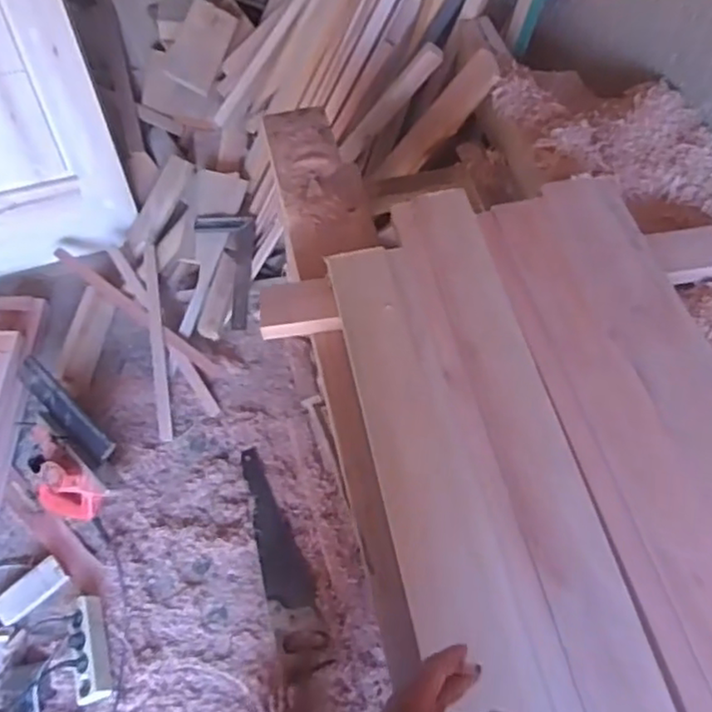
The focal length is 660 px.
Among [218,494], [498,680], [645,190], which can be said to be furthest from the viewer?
[218,494]

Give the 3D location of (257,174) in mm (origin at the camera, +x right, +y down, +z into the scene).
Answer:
(-256, -479, 1779)

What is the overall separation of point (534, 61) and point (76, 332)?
129.1 cm

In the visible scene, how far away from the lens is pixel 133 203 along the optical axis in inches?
73.36

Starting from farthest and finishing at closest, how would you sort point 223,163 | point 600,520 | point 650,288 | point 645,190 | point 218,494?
point 223,163 → point 218,494 → point 645,190 → point 650,288 → point 600,520

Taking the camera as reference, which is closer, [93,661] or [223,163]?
[93,661]

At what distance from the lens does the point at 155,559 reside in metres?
1.422

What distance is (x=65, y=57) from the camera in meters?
1.641

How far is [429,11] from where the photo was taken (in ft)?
4.469

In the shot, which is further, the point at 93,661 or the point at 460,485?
the point at 93,661

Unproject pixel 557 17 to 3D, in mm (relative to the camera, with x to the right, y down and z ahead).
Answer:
(431, -715, 1398)

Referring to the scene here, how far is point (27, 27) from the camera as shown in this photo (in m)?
1.592

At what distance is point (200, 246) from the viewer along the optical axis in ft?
5.795

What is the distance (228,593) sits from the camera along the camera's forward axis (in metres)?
1.390

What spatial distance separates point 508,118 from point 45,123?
46.64 inches

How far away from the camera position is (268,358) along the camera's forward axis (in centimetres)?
169.4

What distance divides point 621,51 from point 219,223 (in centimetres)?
103.1

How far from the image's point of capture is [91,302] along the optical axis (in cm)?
175.2

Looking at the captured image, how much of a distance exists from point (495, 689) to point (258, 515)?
0.934m

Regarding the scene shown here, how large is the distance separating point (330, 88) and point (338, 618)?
45.55 inches

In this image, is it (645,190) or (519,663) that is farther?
(645,190)

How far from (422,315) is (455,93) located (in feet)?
2.008

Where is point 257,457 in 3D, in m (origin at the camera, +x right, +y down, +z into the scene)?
(-0.231, 0.242, 1.564)
